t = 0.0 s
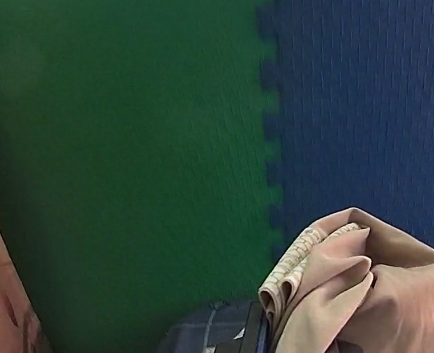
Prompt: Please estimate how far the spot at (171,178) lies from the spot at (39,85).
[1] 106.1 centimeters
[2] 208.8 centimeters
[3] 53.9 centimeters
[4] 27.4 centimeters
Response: [4]

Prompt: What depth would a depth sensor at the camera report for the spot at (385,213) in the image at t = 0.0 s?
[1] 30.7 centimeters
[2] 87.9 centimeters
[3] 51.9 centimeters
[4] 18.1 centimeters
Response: [3]

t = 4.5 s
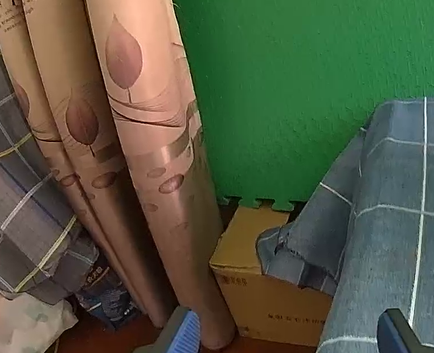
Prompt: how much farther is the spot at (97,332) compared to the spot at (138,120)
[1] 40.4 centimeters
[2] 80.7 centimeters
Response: [1]

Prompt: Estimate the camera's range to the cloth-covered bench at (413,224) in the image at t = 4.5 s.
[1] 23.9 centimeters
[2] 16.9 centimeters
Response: [1]

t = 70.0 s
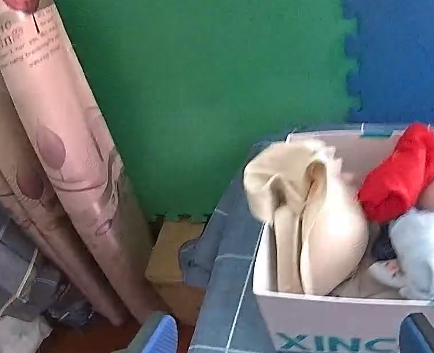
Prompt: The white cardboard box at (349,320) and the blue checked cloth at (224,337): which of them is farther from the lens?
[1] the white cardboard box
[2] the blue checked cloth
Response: [2]

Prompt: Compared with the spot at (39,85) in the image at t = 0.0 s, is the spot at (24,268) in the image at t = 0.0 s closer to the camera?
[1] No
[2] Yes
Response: [1]

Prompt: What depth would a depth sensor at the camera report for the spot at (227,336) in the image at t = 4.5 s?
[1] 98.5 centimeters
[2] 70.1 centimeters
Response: [2]

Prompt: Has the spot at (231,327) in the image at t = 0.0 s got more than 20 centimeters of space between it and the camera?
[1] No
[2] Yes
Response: [2]

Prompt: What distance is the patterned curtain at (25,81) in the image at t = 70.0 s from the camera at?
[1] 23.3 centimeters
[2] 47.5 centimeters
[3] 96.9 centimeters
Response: [2]

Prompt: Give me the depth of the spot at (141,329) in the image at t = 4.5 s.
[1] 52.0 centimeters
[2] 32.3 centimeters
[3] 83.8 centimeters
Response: [3]

